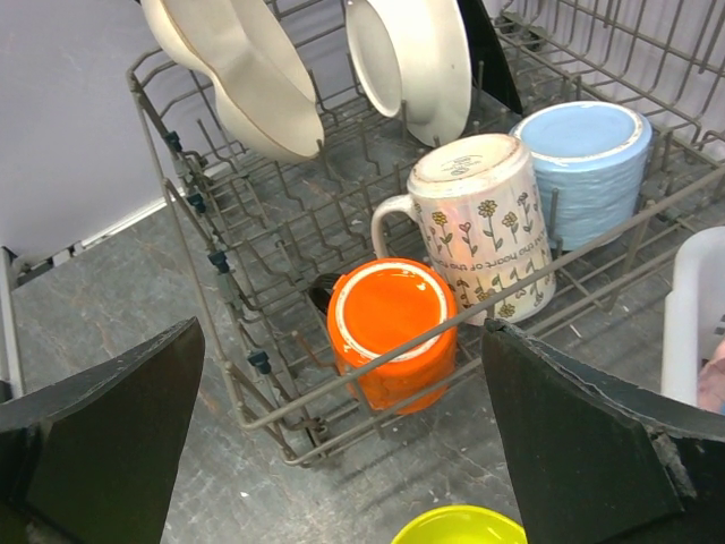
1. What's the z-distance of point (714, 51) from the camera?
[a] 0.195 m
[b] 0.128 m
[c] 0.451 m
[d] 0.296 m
c
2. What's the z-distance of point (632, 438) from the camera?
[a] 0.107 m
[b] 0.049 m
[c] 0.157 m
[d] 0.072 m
d
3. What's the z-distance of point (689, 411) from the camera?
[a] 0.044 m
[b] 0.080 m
b
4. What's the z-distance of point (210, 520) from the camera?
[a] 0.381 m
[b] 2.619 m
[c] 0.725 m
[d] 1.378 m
a
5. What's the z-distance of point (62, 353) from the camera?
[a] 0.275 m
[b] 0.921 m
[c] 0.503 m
c
